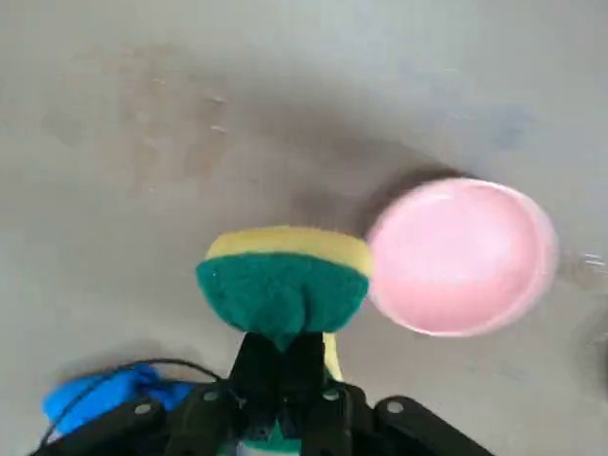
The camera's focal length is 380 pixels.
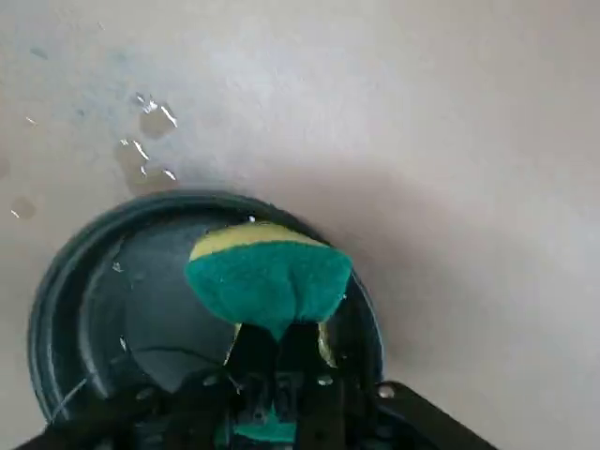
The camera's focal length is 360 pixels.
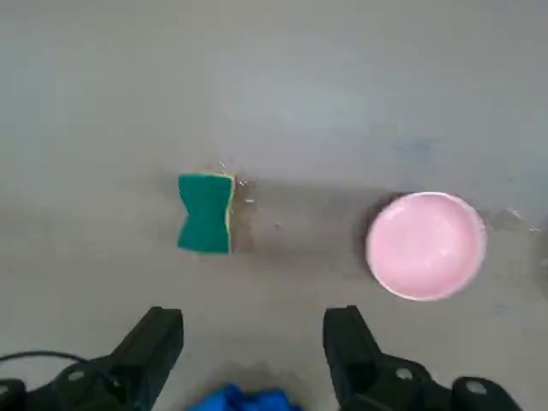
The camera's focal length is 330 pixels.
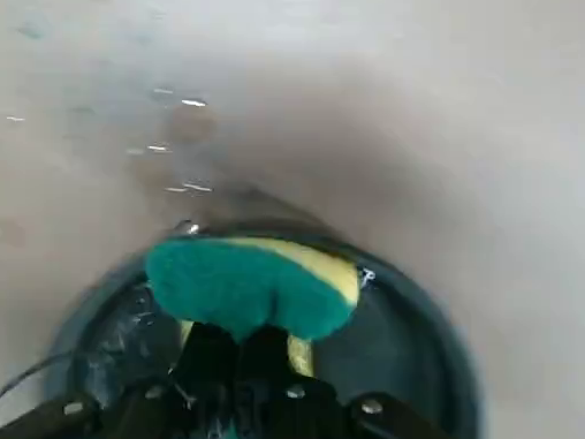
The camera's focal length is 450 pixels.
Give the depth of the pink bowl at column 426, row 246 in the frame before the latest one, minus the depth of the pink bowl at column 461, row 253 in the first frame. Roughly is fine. 10 centimeters
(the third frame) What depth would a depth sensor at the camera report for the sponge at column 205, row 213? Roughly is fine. about 42 centimeters
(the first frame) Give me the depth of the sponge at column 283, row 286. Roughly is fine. about 14 centimeters
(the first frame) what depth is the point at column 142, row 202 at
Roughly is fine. about 35 centimeters
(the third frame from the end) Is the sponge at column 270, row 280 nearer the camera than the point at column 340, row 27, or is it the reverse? the sponge at column 270, row 280
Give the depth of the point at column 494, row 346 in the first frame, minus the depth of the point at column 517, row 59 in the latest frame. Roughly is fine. 23 centimeters
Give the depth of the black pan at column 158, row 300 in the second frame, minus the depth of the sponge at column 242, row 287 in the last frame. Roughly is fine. 5 centimeters
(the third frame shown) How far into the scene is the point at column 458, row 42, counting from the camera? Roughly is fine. about 39 centimeters
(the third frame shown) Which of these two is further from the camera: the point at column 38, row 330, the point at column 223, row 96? the point at column 38, row 330
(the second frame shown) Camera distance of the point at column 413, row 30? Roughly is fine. about 16 centimeters
